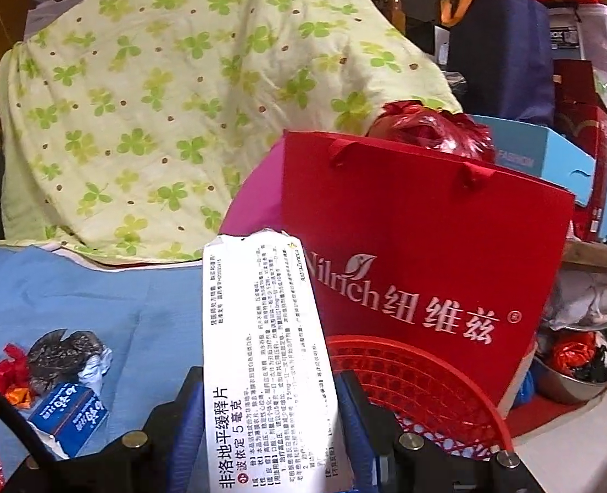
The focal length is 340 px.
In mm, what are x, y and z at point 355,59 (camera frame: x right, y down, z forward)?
(123, -416, 662)

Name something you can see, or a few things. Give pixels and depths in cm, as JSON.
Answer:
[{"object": "basket", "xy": [428, 393], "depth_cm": 30.7}, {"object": "blue-white carton", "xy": [71, 415], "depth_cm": 27.6}, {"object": "red paper bag", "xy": [417, 250], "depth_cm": 31.3}, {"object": "white medicine box", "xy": [268, 366], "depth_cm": 10.7}]

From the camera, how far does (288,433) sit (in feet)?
0.30

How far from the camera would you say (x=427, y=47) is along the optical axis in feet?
4.03

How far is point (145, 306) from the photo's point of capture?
1.965ft

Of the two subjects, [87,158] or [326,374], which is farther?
[87,158]

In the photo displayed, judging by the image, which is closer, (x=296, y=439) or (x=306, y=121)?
(x=296, y=439)

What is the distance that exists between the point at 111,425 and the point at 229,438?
34.3cm

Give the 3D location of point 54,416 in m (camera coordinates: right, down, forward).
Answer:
(-0.277, 0.185, 0.266)

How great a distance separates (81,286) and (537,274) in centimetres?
84.6

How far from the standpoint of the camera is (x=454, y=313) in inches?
12.41

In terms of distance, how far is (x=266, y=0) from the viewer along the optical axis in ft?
2.69

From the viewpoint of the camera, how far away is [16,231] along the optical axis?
901mm

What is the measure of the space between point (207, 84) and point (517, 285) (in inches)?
41.19

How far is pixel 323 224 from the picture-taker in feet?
1.26

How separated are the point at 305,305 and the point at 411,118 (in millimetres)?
456

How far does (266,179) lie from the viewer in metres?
0.65

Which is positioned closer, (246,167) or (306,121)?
(306,121)
